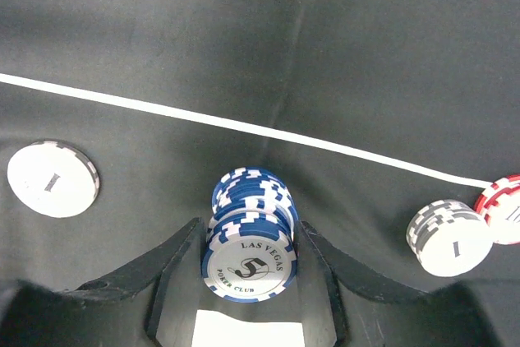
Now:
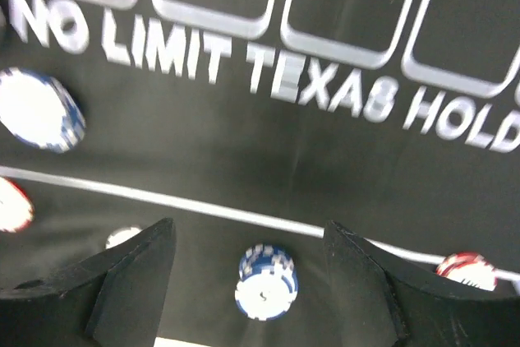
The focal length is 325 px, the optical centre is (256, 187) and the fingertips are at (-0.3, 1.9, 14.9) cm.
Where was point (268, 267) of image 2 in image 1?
[255, 198]
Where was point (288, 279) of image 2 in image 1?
[284, 213]
